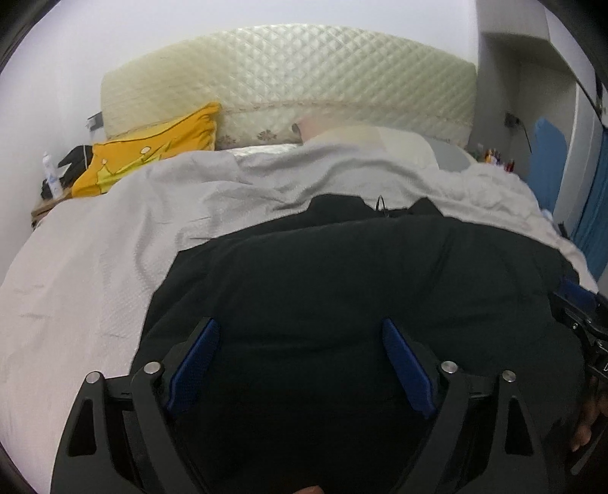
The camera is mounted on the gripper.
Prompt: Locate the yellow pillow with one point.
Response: (152, 152)

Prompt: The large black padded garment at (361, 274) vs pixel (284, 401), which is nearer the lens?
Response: pixel (284, 401)

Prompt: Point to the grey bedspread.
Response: (114, 243)

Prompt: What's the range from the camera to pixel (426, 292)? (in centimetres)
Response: 12.4

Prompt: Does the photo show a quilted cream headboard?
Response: yes

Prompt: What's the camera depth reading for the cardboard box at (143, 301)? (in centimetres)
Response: not in this picture

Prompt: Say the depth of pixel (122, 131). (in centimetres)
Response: 69.8

